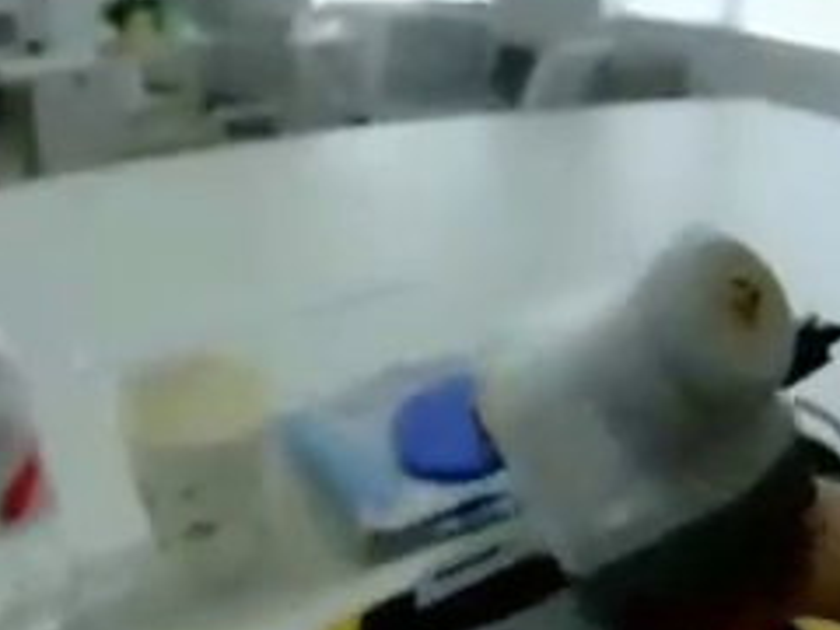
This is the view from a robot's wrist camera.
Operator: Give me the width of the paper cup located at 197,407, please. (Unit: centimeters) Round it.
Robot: About 5cm.
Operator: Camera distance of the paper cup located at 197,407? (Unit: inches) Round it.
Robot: Looks like 12in.
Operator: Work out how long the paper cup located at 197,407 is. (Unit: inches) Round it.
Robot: around 4in
